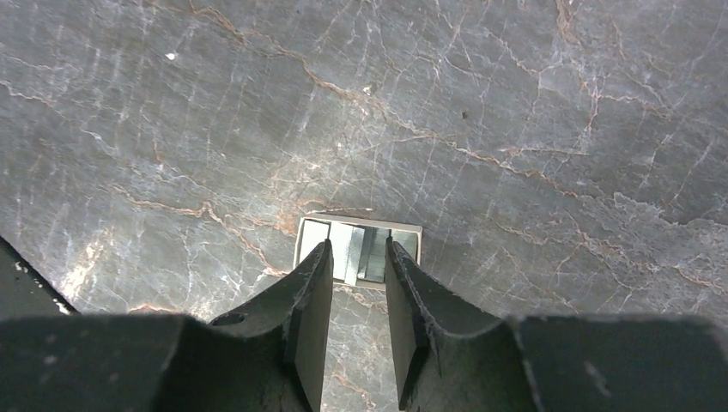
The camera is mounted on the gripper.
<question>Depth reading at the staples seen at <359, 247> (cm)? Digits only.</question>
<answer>17</answer>
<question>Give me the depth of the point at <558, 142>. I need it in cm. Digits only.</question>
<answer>16</answer>
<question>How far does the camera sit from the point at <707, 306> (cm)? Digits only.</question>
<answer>15</answer>
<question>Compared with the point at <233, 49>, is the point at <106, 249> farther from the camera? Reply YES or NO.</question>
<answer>YES</answer>
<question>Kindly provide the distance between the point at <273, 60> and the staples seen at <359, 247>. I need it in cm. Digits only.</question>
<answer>10</answer>
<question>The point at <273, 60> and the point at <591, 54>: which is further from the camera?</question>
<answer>point at <273, 60></answer>
